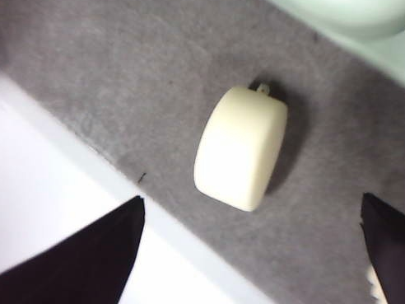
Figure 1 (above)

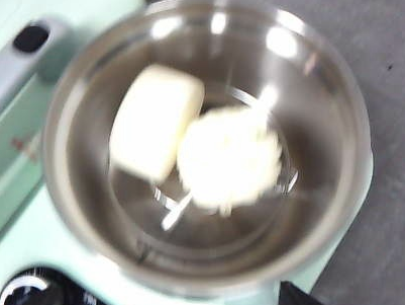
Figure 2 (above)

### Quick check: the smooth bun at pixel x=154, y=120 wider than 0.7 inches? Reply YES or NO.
YES.

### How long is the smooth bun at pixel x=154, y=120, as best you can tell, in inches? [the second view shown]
2.4

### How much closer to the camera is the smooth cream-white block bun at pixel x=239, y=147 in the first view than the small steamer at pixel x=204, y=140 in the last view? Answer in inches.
1.9

